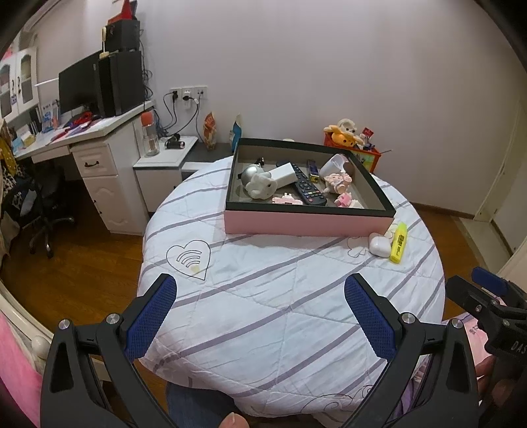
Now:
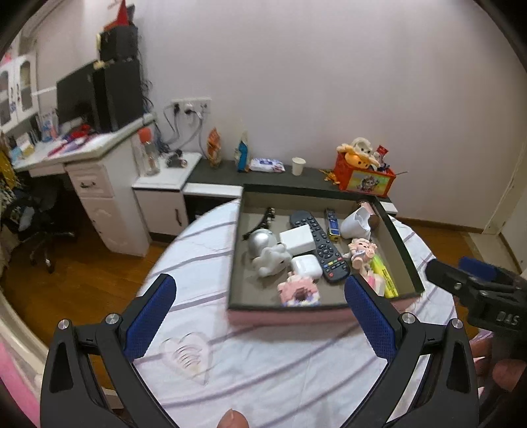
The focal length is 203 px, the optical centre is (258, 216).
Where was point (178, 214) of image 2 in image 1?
hidden
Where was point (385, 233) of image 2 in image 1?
[359, 177]
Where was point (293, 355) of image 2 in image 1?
[283, 257]
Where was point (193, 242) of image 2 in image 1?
[196, 181]
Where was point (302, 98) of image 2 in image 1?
[291, 85]
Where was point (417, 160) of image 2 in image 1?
[403, 143]
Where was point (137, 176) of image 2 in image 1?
[138, 157]
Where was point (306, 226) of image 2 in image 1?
[289, 164]
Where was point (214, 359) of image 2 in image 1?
[213, 258]
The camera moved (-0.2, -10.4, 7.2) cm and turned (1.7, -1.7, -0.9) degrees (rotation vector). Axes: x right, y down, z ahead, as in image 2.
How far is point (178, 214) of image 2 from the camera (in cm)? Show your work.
Same point in image 1: hidden, so can't triangulate
Depth ≈ 103.8 cm
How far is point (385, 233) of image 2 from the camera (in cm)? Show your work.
Same point in image 1: (359, 177)
Lens distortion: too large to triangulate
Depth ≈ 33.2 cm
